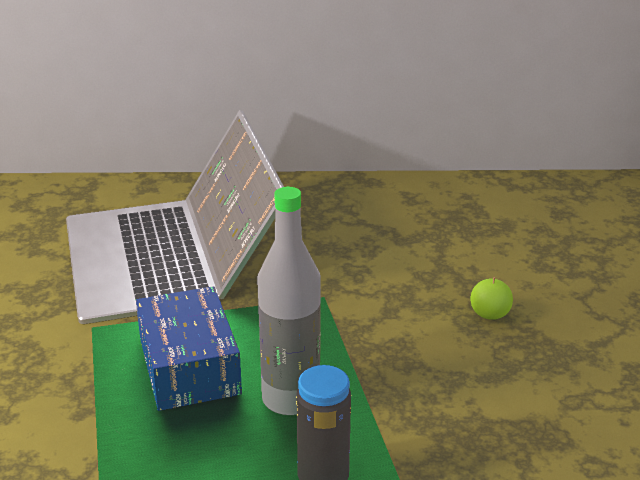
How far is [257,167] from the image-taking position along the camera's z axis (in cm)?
146.8

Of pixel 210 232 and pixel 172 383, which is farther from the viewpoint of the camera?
pixel 210 232

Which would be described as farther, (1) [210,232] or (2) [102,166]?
(2) [102,166]

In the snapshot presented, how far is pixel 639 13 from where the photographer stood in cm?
164.5

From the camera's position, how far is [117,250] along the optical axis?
5.013 ft

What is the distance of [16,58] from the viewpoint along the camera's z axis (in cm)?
166.6

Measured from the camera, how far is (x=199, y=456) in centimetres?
115.1

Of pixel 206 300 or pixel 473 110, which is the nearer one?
pixel 206 300

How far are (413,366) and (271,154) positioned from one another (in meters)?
0.617

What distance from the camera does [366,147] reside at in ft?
5.802

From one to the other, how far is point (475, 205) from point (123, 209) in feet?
2.014

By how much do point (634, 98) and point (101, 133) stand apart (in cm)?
97.1

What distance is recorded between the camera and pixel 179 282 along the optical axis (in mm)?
1449

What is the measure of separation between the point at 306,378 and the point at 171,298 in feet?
1.087

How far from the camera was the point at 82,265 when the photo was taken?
1.490 metres

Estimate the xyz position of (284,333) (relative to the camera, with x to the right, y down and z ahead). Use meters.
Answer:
(-0.043, 0.112, 1.147)

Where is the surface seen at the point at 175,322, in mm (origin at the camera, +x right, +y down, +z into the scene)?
(-192, 109, 1265)
